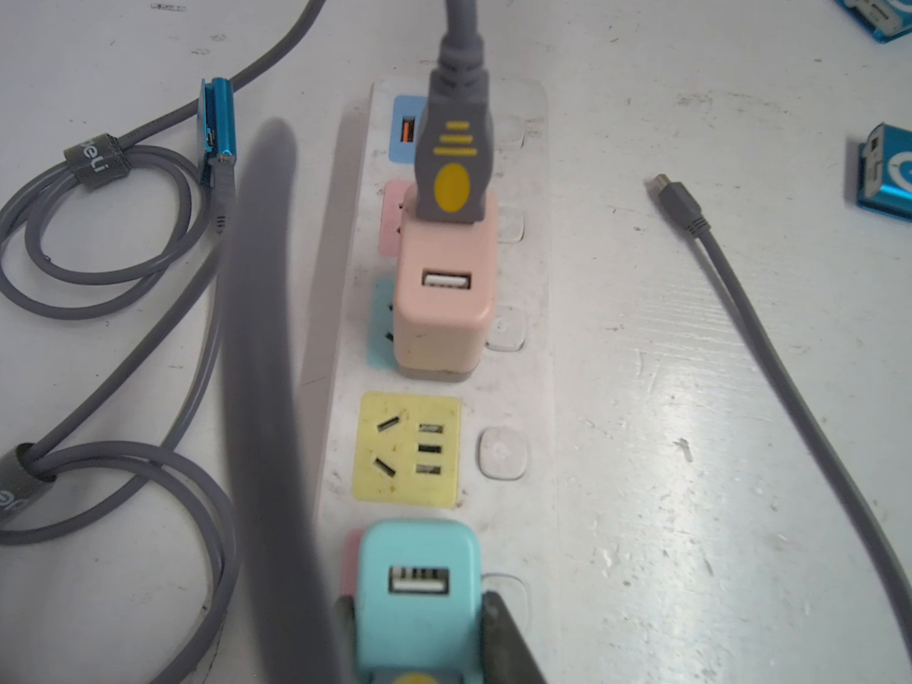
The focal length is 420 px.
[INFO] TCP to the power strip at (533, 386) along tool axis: 6.3 centimetres
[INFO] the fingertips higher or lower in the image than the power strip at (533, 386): lower
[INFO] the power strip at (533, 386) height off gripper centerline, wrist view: up: 1.8 centimetres
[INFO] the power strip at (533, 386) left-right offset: right: 4.6 centimetres
